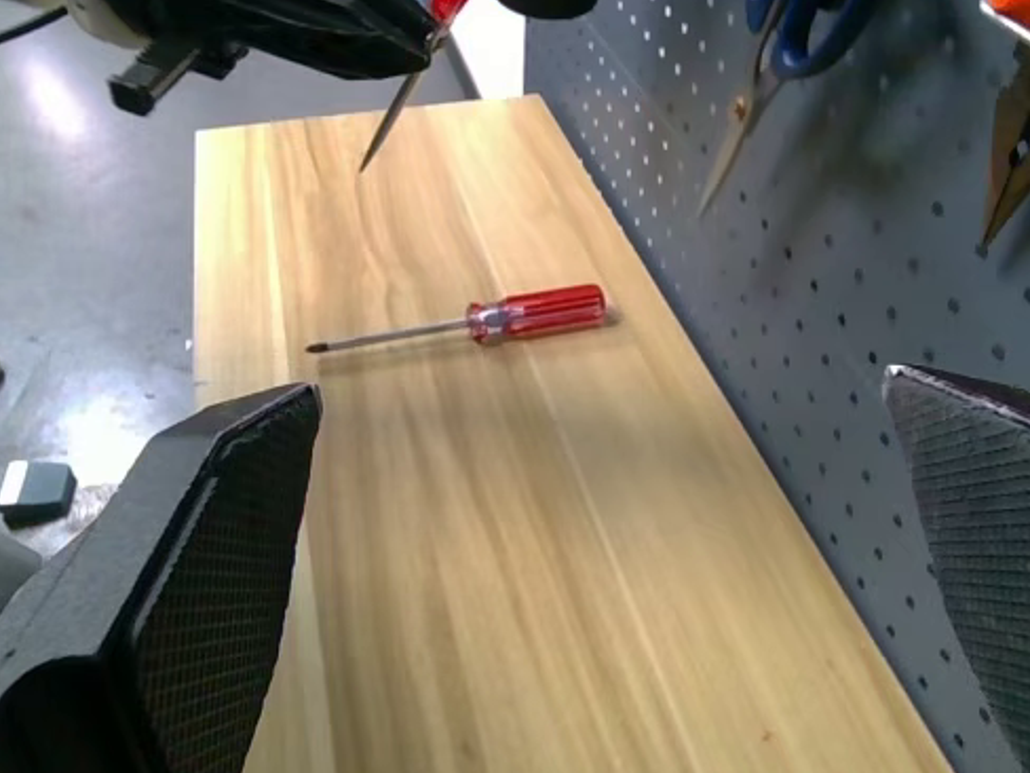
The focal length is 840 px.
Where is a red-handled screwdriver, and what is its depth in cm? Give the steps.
Position in the image: (570, 309)
Endpoints: (307, 350), (605, 304)
Apparent size = sqrt((605 - 307)^2 + (350 - 304)^2) = 302 px
True size ≈ 18.0 cm
Distance from the camera = focal length * true size / apparent size = 840 * 18.0 / 302 = 50.1 cm
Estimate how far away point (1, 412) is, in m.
1.303
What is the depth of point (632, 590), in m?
0.382
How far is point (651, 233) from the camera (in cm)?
55.4
